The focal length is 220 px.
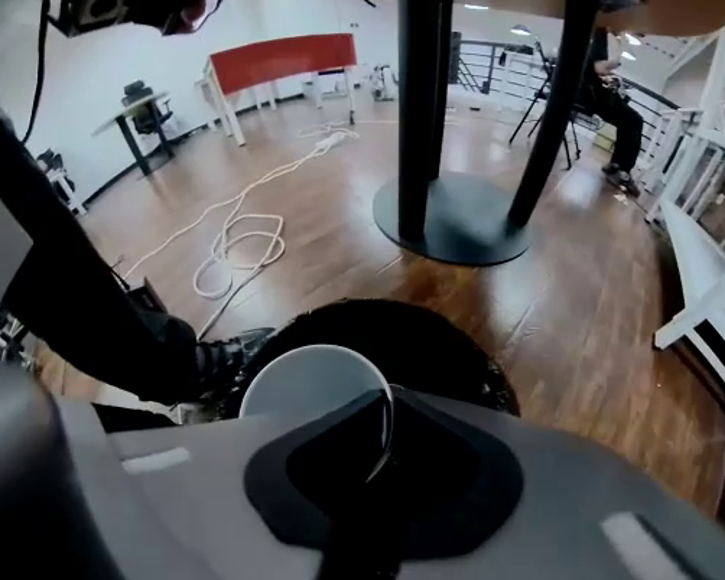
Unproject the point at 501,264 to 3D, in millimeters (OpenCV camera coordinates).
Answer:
(359, -66, 493)

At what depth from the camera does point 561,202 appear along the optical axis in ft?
2.116

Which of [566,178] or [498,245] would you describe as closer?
[498,245]

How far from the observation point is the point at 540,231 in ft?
1.810

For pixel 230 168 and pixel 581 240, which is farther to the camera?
pixel 230 168

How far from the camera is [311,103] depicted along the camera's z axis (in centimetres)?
237.0

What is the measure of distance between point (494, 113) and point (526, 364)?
2707 millimetres

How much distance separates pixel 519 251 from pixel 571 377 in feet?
1.151

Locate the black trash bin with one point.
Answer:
[439,335]

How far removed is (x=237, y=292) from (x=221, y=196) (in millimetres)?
644

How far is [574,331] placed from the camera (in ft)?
1.166

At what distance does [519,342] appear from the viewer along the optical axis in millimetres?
370

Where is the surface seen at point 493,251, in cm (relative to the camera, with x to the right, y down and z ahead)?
(34.4, -10.3, 51.1)

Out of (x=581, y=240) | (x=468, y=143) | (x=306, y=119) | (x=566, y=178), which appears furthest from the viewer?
(x=306, y=119)

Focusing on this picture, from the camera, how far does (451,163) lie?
86.7cm

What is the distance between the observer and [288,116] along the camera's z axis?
6.311 ft

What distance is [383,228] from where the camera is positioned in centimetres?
61.0

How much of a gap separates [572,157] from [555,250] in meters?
1.289

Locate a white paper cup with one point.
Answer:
(311, 381)
